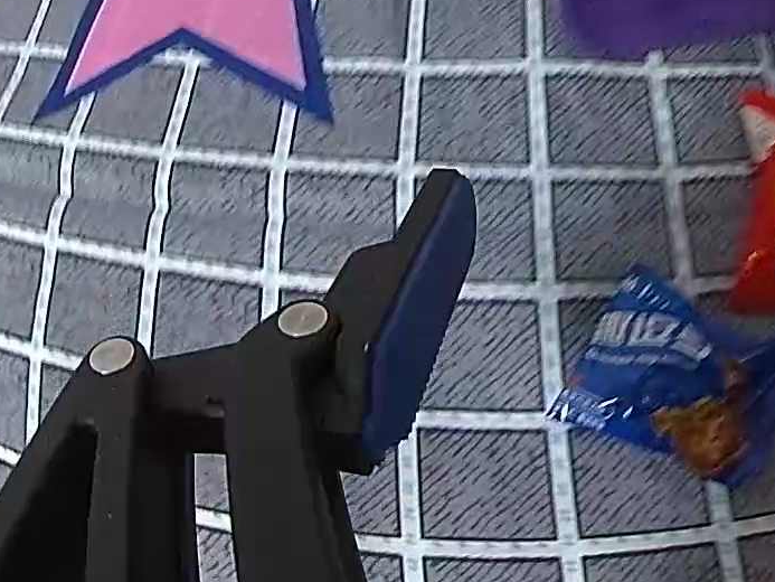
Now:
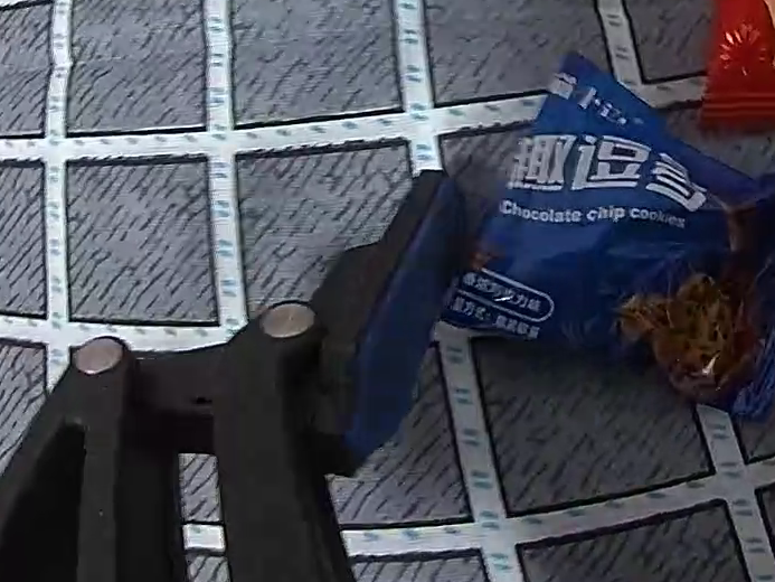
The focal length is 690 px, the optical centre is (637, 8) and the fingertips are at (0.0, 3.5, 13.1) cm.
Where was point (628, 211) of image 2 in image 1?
[658, 360]
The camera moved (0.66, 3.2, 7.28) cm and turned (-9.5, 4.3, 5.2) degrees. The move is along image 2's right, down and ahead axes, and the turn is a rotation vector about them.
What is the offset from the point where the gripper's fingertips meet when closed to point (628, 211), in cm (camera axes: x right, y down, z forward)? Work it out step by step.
Same point in image 1: (658, 360)
Lens distortion: too large to triangulate
Depth ≈ 10.4 cm
Right of the camera = (x - centre x) · depth / focal length = (628 - 637) · 10.4 / 690 = -0.1 cm
Down from the camera = (y - centre y) · depth / focal length = (211 - 8) · 10.4 / 690 = 3.1 cm
Offset = (right, down, depth) - fingertips = (-0.1, 3.1, 10.4) - (0.0, 3.5, 13.1) = (-0.1, -0.4, -2.7) cm
Between the fingers? yes
